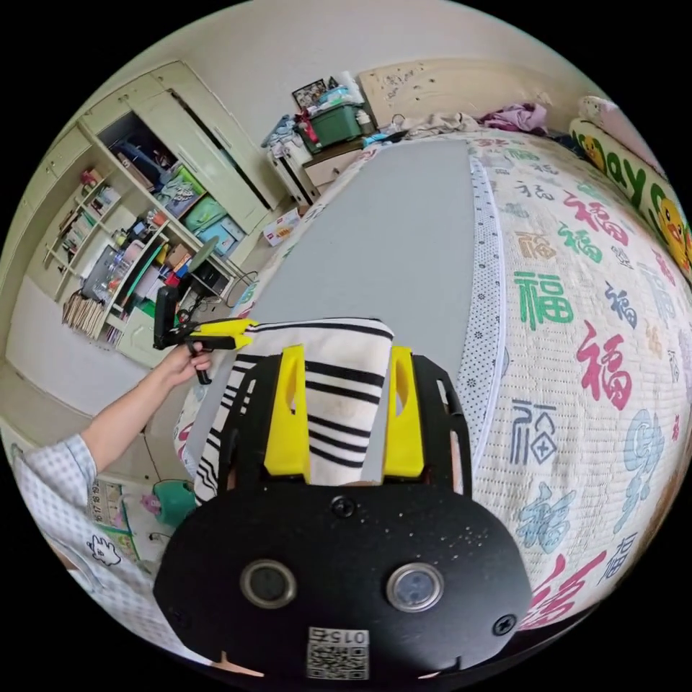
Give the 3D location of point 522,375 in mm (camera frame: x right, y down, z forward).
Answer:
(242, 31, 226)

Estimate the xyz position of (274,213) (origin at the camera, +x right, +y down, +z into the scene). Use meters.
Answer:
(-1.000, -1.867, 2.285)

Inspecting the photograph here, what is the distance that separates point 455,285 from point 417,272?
7.9 cm

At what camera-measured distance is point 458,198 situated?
0.423m

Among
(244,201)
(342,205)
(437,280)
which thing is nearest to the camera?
(437,280)

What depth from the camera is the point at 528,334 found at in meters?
0.241

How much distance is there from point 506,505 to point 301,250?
2.434 ft

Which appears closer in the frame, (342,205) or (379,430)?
(379,430)

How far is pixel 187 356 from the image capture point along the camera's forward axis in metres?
0.362

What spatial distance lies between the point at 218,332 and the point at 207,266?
82.78 inches

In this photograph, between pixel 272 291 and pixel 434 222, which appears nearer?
pixel 434 222

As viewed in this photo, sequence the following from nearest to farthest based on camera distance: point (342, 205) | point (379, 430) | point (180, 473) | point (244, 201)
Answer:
point (379, 430)
point (342, 205)
point (180, 473)
point (244, 201)

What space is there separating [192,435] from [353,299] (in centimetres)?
51.5

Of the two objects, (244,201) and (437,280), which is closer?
(437,280)

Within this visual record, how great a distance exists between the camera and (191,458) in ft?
1.244

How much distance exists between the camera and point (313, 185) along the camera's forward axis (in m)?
1.613

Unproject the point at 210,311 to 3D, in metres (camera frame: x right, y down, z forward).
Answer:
(-1.561, -0.473, 2.000)

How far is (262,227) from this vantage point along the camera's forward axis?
2221mm

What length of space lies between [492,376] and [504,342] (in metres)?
0.060

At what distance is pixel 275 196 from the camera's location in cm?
219.0

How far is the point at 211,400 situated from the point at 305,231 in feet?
2.025

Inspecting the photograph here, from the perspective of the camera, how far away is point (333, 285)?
0.445 metres

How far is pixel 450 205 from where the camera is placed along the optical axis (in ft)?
1.380
